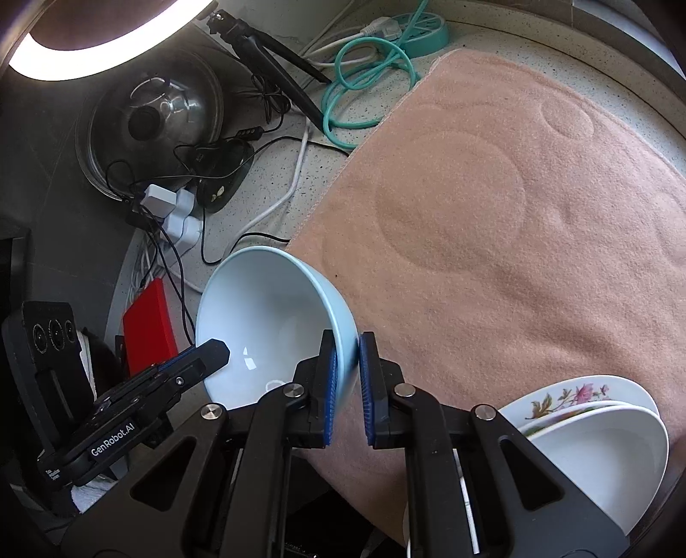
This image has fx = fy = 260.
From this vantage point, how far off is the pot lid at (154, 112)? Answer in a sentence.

The pot lid at (154, 112) is at a depth of 11.8 inches.

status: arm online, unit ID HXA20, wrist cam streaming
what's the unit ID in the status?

HXA20

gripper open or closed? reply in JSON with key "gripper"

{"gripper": "closed"}

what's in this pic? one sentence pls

A black gripper holds the rim of a light blue bowl over a counter with a pink cloth, white dishes at the lower right, and cables and a glass lid at the upper left.

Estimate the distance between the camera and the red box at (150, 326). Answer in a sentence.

Measured from the camera, the red box at (150, 326) is 14.9 inches away.

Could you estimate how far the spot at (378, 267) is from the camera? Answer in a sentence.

The estimated depth of the spot at (378, 267) from the camera is 7.8 inches.

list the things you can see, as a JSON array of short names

["light blue bowl", "white dishes", "pink cloth", "teal cable", "black and white cables", "white plugs", "glass lid", "red box-like object", "ring light", "black gripper"]

